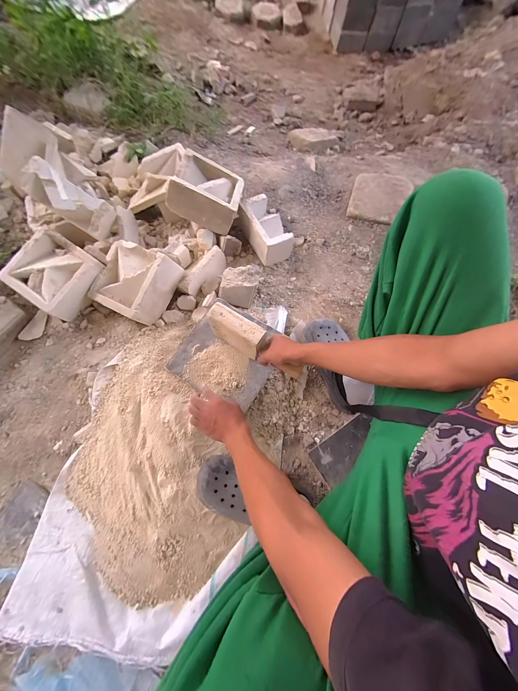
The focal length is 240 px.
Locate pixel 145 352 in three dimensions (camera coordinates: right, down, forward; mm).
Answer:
(-309, 20, 664)

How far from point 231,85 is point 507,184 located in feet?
5.151

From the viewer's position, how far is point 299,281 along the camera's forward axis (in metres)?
0.807

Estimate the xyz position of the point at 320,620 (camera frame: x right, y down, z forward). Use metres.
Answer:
(0.049, 0.222, 0.196)

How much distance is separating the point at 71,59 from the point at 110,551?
1.780m

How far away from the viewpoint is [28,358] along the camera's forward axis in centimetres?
70.3

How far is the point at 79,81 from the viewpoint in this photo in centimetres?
97.9

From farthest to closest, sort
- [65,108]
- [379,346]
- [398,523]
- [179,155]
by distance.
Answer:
[65,108]
[179,155]
[379,346]
[398,523]

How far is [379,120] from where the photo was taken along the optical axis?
1.402 m

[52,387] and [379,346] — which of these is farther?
[52,387]

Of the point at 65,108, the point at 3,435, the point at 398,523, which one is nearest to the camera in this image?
the point at 398,523

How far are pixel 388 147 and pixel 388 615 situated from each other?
174.7 cm

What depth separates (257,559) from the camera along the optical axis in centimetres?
27.9

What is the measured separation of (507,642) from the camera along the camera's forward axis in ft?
0.454

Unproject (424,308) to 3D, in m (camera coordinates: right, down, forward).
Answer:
(0.243, -0.055, 0.358)

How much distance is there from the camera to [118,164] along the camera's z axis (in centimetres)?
88.6

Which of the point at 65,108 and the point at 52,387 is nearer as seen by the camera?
the point at 52,387

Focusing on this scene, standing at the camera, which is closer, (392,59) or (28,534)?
(28,534)

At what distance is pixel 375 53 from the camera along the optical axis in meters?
1.697

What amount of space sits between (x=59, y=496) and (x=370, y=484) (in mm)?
704

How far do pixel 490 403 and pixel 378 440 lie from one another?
158 mm

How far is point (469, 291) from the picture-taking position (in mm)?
329

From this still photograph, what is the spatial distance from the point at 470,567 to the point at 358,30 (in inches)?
105.06
